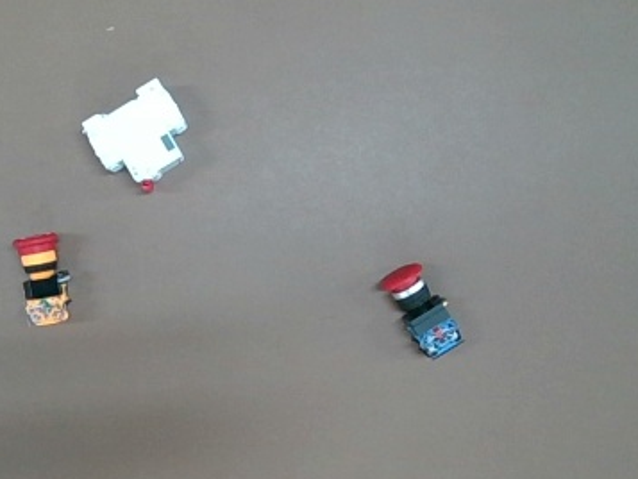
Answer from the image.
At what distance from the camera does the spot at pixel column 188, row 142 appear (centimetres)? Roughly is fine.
That's 60cm.
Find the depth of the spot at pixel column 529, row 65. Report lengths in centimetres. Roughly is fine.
Around 64cm.
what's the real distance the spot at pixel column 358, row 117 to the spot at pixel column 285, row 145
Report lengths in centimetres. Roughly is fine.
I'd say 7cm.
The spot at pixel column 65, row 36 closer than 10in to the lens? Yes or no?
No
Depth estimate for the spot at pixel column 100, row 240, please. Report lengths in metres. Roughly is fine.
Looks like 0.59m.
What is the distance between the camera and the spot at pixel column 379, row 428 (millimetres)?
626mm or so.
